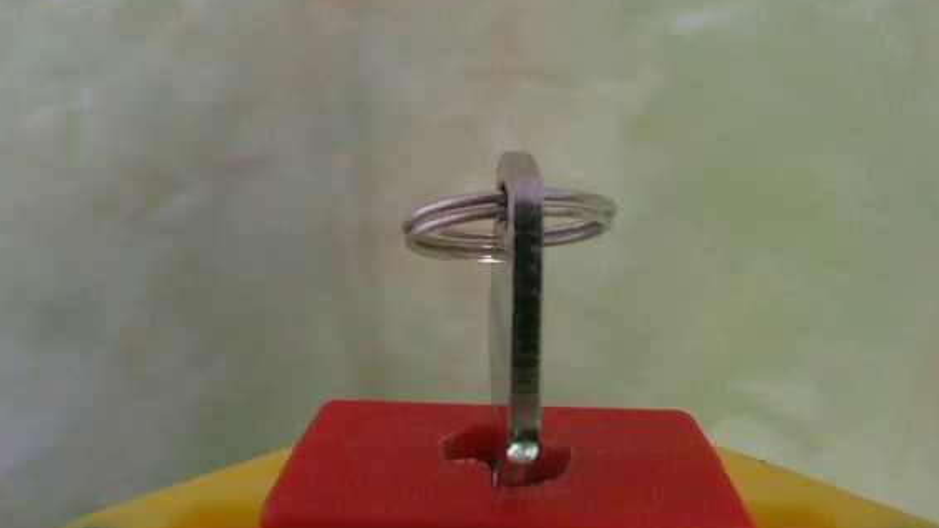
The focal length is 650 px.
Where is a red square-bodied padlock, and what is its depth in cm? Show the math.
Location: (389, 523)
Endpoints: (264, 510), (745, 510)
Size in the image = 745 − 264 = 481 px
True size ≈ 3.9 cm
Distance from the camera = focal length × true size ÷ size in the image = 650 × 3.9 ÷ 481 = 5.3 cm
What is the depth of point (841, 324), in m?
0.119
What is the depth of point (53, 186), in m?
0.166
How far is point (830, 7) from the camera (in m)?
0.133
